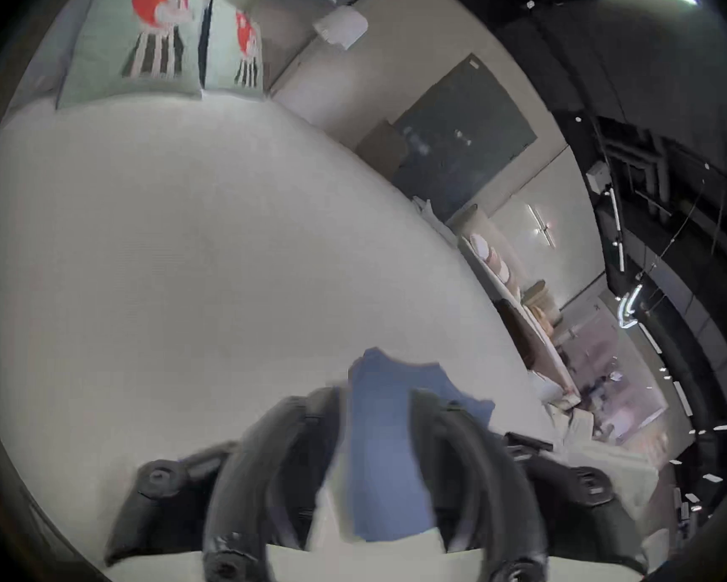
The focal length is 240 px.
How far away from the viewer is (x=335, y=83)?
1.937 meters

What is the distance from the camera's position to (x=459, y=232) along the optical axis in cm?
298.6

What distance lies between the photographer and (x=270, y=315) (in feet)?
0.656

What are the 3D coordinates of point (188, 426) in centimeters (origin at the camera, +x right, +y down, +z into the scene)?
(-10.4, 7.8, 10.1)

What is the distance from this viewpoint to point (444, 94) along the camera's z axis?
2.026m

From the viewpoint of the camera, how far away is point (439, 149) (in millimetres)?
2490

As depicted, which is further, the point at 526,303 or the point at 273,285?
the point at 526,303

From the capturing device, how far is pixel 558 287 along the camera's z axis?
3.967 meters

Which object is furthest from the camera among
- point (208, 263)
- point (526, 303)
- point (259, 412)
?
point (526, 303)

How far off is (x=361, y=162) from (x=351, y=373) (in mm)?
1171

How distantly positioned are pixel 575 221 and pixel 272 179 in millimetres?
4807

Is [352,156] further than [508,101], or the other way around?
[508,101]

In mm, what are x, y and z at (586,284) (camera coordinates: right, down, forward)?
(5171, -149, 3936)

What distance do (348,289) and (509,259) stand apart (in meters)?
3.791

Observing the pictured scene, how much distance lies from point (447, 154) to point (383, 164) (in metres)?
1.293

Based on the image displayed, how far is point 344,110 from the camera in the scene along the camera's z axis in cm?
214.8

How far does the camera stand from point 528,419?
0.460m

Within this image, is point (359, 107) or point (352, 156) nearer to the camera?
point (352, 156)

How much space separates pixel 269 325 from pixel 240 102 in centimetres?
83.5

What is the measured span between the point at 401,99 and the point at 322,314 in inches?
113.38

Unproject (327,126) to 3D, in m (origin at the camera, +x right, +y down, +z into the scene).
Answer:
(-0.424, -1.827, 2.248)

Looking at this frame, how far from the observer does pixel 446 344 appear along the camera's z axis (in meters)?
0.398

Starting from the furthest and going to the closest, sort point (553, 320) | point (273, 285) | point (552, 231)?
1. point (553, 320)
2. point (552, 231)
3. point (273, 285)
